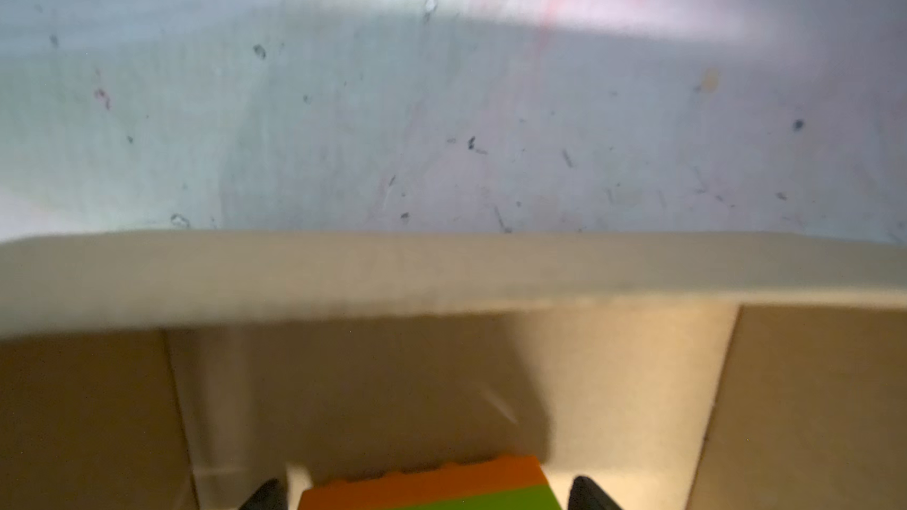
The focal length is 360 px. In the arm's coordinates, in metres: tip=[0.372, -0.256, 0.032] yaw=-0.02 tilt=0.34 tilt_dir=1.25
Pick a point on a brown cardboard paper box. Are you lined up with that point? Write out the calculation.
Brown cardboard paper box: at (669, 379)
Where the gripper would land: (420, 491)
Offset right in the picture ≈ 0.083 m
Offset up in the picture ≈ 0.020 m
Picture right, in the arm's axes = (cos(yaw), sin(yaw)) = (cos(-0.02), sin(-0.02)) = (1.000, -0.020)
Picture up, in the arm's axes = (-sin(yaw), cos(yaw)) = (0.020, 1.000)
Move = offset right * picture right + offset up * picture up = 0.083 * (1.000, -0.020) + 0.020 * (0.020, 1.000) = (0.083, 0.018) m
New position = tip + move = (0.372, -0.256) + (0.083, 0.018) = (0.455, -0.238) m
Length of the move = sqrt(0.083^2 + 0.018^2) = 0.085 m
Lined up (within 0.02 m)? 0.085 >= 0.02, so no
